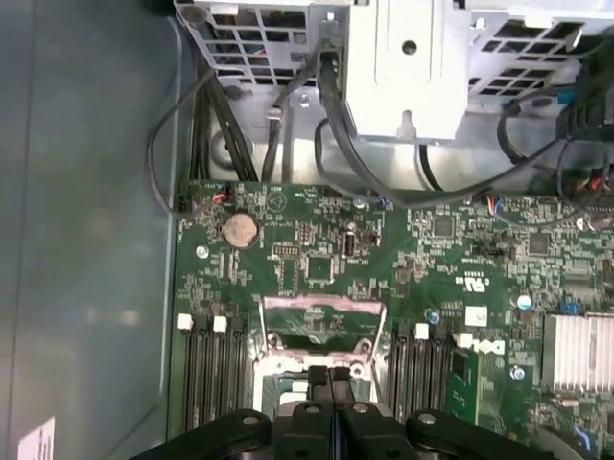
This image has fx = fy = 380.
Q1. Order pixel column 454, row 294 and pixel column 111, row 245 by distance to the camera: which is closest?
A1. pixel column 111, row 245

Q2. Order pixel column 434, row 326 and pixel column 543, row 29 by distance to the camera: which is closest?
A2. pixel column 543, row 29

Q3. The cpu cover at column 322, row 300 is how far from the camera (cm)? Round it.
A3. 23 cm

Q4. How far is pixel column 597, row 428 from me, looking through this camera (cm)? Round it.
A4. 23 cm

